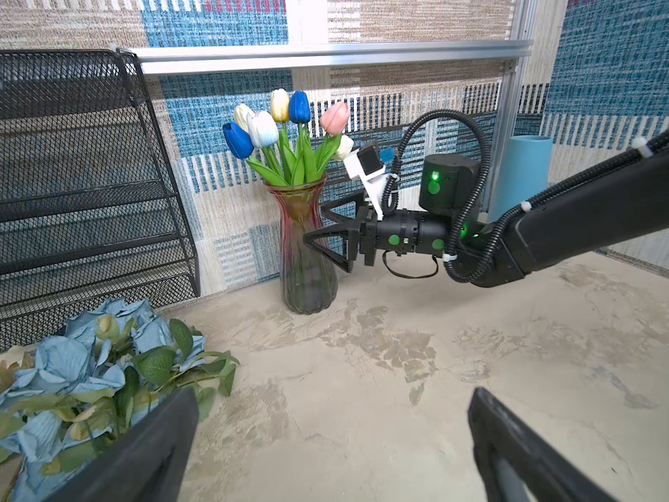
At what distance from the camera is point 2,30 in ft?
1.084

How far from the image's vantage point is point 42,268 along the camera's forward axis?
0.439 m

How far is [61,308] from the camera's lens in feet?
1.473

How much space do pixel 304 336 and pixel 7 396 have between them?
31.3 centimetres

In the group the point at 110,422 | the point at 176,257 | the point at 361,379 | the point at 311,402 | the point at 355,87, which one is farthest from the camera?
the point at 355,87

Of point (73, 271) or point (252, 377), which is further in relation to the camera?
point (73, 271)

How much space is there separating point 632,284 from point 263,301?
66.0cm

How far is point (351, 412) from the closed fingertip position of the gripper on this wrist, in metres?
0.278

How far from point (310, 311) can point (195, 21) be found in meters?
0.456

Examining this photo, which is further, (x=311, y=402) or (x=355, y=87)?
(x=355, y=87)

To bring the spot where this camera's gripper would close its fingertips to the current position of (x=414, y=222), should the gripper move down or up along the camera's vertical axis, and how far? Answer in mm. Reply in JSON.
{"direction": "up", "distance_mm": 85}

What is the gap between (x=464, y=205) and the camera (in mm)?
344

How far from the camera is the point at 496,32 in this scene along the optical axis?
645mm

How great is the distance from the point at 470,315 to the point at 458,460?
0.222 metres

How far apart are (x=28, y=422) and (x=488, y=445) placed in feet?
1.205

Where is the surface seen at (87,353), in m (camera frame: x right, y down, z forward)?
(-0.246, 0.095, 0.277)

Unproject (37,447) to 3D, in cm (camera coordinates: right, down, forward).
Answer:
(-26.1, 16.1, 24.6)

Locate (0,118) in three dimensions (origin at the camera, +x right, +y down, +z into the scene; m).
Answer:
(-0.367, -0.137, 0.296)

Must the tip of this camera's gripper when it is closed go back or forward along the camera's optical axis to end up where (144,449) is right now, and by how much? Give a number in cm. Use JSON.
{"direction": "back", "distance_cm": 2.4}

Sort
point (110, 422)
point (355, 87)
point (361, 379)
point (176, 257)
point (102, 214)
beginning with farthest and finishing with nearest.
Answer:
1. point (355, 87)
2. point (176, 257)
3. point (102, 214)
4. point (361, 379)
5. point (110, 422)

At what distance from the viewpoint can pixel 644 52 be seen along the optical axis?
0.504 meters

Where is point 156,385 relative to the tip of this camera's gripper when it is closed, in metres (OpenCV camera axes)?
(-0.176, 0.077, 0.187)

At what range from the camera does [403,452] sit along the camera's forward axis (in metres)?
0.301

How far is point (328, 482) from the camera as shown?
28.3 cm

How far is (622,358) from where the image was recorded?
0.383 m

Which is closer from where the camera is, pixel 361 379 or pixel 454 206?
pixel 454 206

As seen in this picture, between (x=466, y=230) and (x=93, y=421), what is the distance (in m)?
0.448
